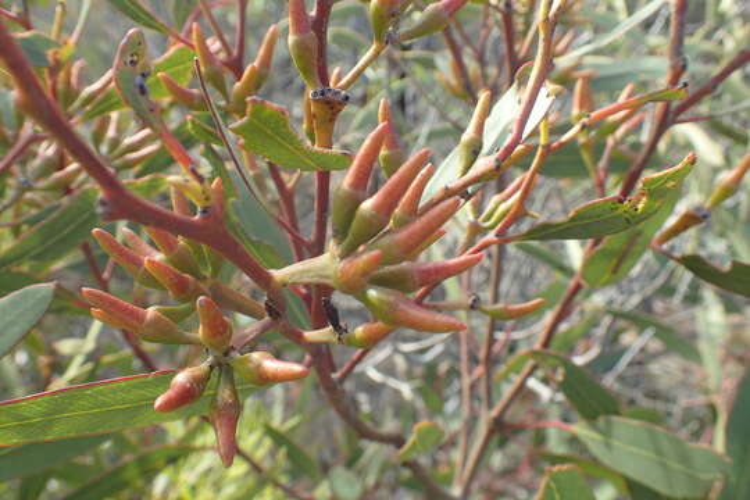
A straight line from the sunlit leaf near (282, 140) to the cluster of buds near (171, 331) would be 39 mm long.
In this image, the depth of the flower bud near (354, 184) is roughly 174 mm.
In the real scene, the spot at pixel (71, 211) and the drooping leaf near (615, 209) are separated by 144 mm, point to point.
Depth comparison of the spot at pixel (35, 104) and the pointed bud cap near (267, 368): the farther is the pointed bud cap near (267, 368).
